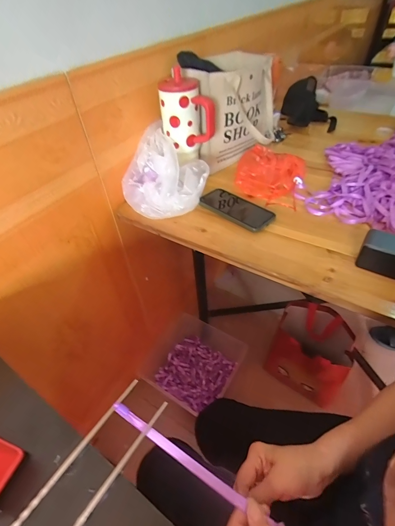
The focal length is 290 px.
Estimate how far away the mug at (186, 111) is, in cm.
62.9
